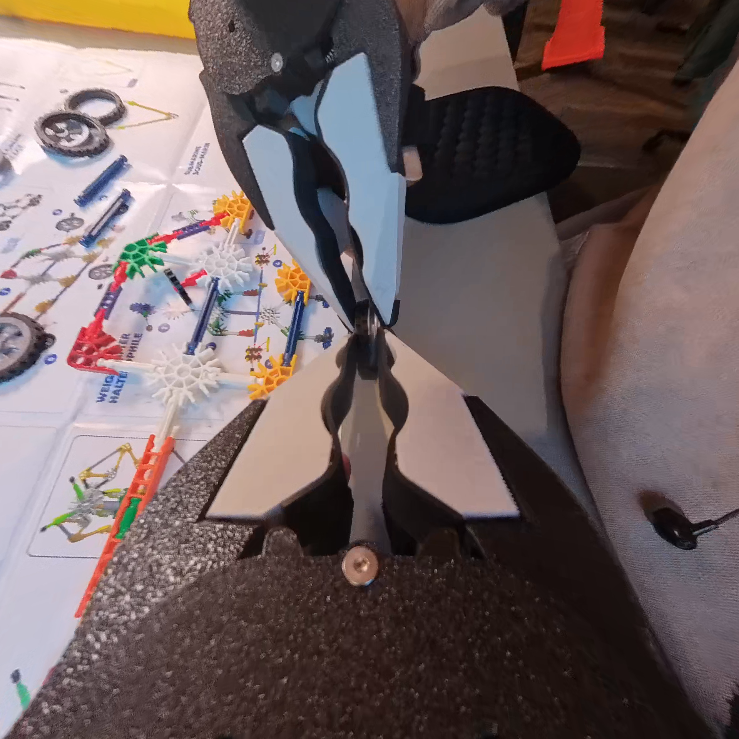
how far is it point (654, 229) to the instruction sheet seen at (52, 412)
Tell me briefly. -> A string stretched from point (654, 229) to the instruction sheet seen at (52, 412) would measure 321 mm.
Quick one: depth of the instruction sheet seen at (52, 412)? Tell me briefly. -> The camera sees the instruction sheet seen at (52, 412) at a depth of 167 mm.
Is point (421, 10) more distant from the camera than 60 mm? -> Yes.
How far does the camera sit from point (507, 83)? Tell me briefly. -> Along the camera's viewing axis, point (507, 83) is 331 mm out.
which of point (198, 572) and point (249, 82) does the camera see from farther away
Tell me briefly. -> Seen from the camera, of point (198, 572) and point (249, 82) the further one is point (249, 82).
